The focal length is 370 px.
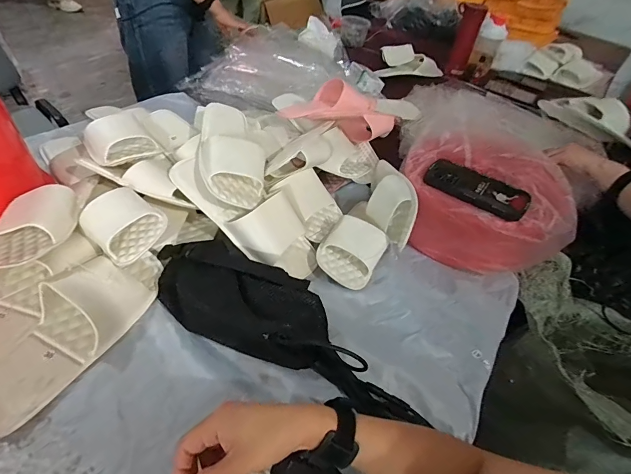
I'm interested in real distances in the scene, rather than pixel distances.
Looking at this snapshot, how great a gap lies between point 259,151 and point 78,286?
33.2 centimetres

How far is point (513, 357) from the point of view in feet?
2.422

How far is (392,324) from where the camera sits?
0.550 metres

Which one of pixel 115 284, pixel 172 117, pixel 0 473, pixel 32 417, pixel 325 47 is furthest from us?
pixel 325 47

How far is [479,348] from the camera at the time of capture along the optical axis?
530 mm

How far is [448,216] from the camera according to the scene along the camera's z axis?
0.589 meters

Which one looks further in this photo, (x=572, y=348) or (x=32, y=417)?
(x=572, y=348)

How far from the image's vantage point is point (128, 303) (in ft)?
1.616

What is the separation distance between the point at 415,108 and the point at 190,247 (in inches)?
29.60

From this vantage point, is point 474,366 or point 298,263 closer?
point 474,366

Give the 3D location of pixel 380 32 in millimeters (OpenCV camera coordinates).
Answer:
(278, -874, 1574)

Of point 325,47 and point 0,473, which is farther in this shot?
point 325,47

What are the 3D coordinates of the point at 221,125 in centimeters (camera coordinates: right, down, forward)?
(-17.0, -20.1, 66.5)

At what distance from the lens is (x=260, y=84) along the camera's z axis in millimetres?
964

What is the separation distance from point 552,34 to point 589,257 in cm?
111.3

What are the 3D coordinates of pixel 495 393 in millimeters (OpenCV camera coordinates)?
(403, 349, 823)

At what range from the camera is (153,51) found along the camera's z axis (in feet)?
3.865

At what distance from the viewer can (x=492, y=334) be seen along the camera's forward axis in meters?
0.558

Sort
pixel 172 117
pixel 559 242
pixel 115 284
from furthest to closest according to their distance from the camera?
pixel 172 117 → pixel 559 242 → pixel 115 284

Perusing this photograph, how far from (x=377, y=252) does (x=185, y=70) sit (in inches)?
41.20

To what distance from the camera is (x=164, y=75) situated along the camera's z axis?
4.042ft

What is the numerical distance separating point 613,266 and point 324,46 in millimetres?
1052

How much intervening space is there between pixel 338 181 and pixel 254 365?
1.409 feet
